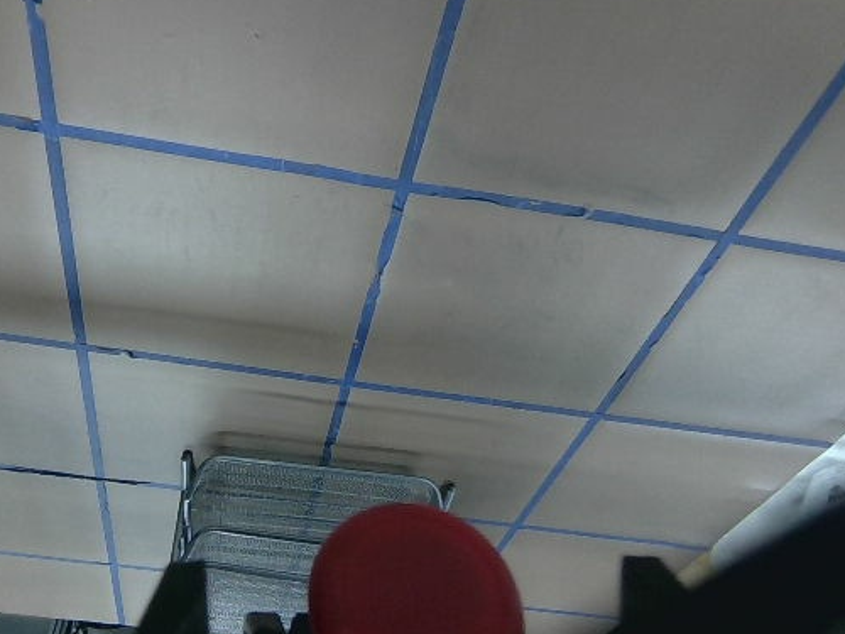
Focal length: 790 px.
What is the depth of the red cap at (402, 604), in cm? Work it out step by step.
True span ≈ 3.7 cm
Edges: (310, 604), (519, 604)
Span in pixels = 519 − 310 = 209 px
Depth = focal length × true span / span in pixels = 790 × 3.7 / 209 = 14.0 cm
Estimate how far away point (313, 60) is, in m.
0.443
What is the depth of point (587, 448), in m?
0.754
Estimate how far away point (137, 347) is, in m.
0.654
